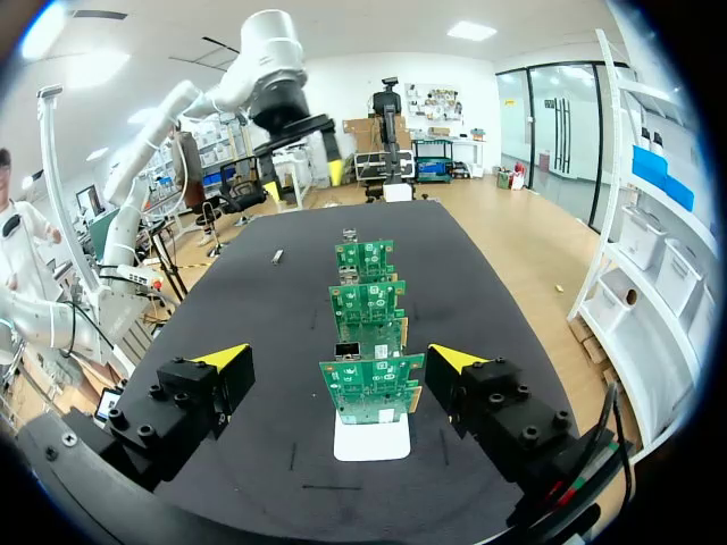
Which is nearest the camera out of the spot at (352, 299) and the spot at (465, 362)?
The spot at (465, 362)

How far is the spot at (523, 229) from where the picture was taken? Roughly is fine.
7 feet

Could you work out the distance between the spot at (466, 177) and the spot at (352, 299)? Roughly is fine.
14 feet

Could you estimate how far the spot at (199, 241) is from the camera? Roughly is fine.
10 feet

